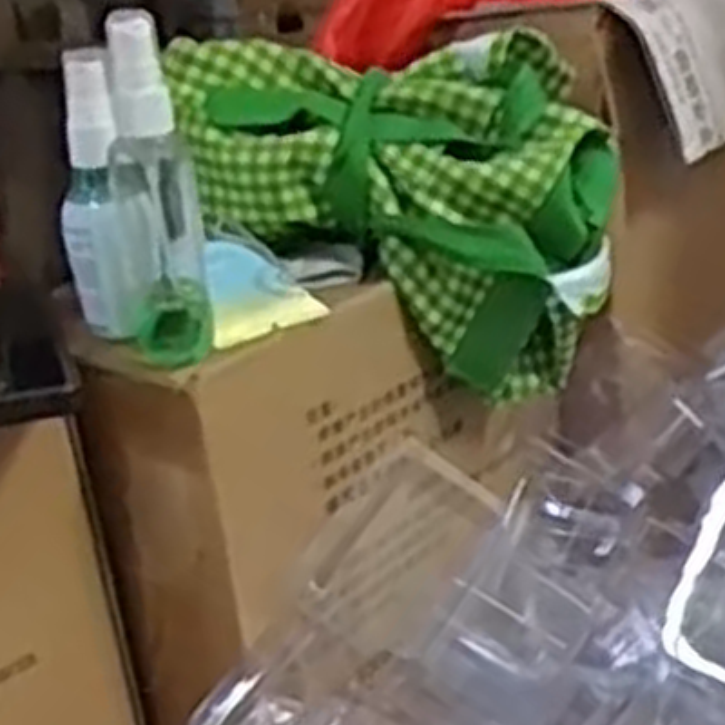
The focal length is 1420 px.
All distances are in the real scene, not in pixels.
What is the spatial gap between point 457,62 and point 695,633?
296mm

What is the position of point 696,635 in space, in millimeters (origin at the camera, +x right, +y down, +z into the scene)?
(142, 115, 594)

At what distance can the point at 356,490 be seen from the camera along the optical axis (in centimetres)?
67.6

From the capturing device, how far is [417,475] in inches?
28.11

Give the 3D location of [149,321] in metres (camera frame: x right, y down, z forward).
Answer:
(-0.093, -0.017, 0.632)

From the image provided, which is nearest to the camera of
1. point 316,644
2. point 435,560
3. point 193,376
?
point 193,376

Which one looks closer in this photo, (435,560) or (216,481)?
(216,481)

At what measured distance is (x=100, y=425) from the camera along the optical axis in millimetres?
605

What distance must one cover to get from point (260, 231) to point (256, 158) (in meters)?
0.037

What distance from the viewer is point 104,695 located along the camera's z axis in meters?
0.650

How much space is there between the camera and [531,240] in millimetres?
668

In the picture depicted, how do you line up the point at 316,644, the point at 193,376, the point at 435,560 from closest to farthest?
the point at 193,376 < the point at 316,644 < the point at 435,560

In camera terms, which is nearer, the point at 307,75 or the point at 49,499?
the point at 49,499

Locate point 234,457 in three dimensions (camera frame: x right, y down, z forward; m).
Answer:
(-0.054, 0.041, 0.606)

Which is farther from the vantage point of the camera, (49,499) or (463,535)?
(463,535)

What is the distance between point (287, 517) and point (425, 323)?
0.389ft

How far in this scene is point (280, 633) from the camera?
641 millimetres

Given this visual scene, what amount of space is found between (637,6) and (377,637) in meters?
0.348

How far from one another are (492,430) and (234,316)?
18.4 cm

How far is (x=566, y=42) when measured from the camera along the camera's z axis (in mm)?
754

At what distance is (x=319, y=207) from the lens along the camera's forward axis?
2.321 ft

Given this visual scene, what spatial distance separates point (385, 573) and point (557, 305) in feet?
0.519

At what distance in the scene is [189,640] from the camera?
2.129 feet
